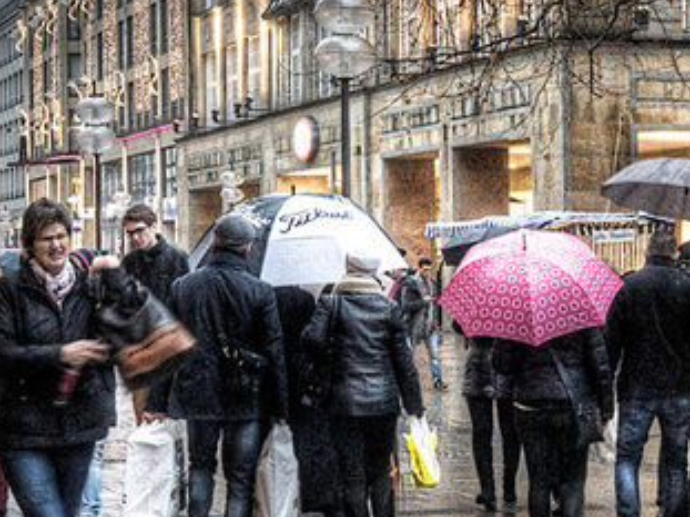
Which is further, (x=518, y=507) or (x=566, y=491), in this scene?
(x=518, y=507)

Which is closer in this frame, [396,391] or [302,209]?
[396,391]

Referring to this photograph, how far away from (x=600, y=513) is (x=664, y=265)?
2.57 meters

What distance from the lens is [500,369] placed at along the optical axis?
9947 millimetres

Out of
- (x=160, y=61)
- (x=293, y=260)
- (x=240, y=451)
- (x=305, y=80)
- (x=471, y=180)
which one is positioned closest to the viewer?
(x=240, y=451)

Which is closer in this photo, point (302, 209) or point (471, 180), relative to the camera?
point (302, 209)

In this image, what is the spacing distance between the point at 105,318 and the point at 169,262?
5012 millimetres

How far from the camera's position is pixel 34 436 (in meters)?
7.48

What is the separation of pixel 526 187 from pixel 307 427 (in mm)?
33667

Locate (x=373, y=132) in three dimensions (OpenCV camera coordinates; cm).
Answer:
(70, -304, 4407)

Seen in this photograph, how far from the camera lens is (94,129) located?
1419 inches

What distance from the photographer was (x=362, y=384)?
9.75 meters

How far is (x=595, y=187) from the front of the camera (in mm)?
34790

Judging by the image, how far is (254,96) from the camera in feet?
179

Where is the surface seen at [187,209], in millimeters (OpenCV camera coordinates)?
(-5159, -1609, 61005)

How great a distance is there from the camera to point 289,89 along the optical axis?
2027 inches

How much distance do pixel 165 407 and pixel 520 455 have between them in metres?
4.38

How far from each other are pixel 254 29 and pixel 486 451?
4334 centimetres

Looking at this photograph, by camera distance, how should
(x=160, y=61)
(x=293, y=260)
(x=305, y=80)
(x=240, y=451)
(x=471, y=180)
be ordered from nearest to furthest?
(x=240, y=451), (x=293, y=260), (x=471, y=180), (x=305, y=80), (x=160, y=61)

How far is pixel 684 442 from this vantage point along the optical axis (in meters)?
10.4

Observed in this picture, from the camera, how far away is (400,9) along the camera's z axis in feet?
134

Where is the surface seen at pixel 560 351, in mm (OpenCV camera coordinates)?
(1150, 498, 9734)

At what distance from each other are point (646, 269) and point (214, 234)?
2.48 metres
